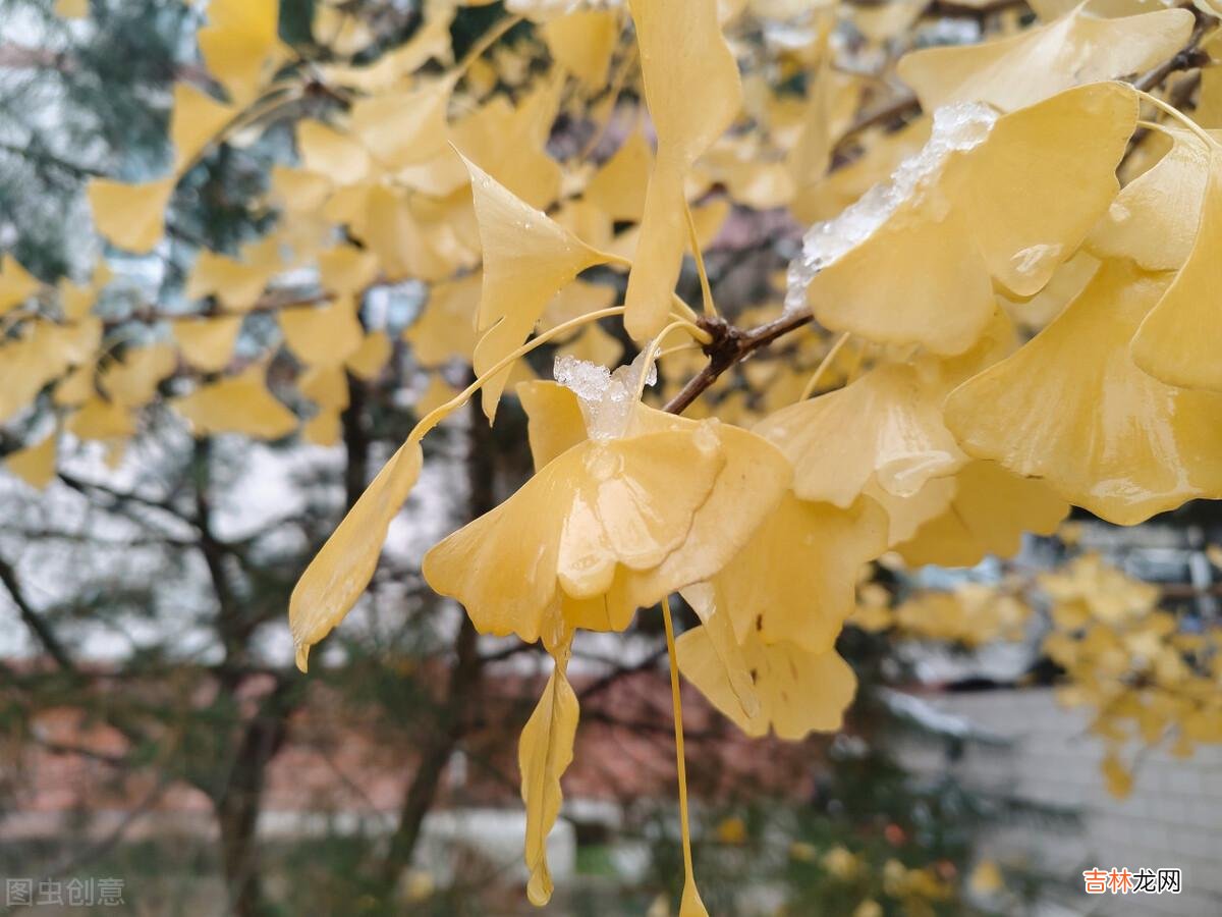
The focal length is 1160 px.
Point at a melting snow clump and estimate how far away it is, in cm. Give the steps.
Pixel: (887, 195)
Endpoints: (784, 298), (988, 106)
Size in pixels = √((988 - 784)² + (298 - 106)²) = 280 px
Actual size ≈ 4.6 cm
Distance = focal length × actual size / size in pixels = 1160 × 4.6 / 280 = 19.1 cm
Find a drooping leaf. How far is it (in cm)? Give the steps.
Pixel: (969, 220)
Endpoints: (820, 320), (1135, 108)
Size in pixels = √((1135 - 820)² + (320 - 108)²) = 380 px
Actual size ≈ 5.8 cm
Distance = focal length × actual size / size in pixels = 1160 × 5.8 / 380 = 17.7 cm
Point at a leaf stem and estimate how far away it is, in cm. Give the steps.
Pixel: (679, 745)
Endpoints: (667, 595), (684, 897)
Size in pixels = √((684 - 667)² + (897 - 595)²) = 302 px
Actual size ≈ 4.8 cm
Distance = focal length × actual size / size in pixels = 1160 × 4.8 / 302 = 18.4 cm
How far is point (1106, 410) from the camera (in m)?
0.175
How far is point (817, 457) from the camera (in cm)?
20.5
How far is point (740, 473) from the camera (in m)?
0.168
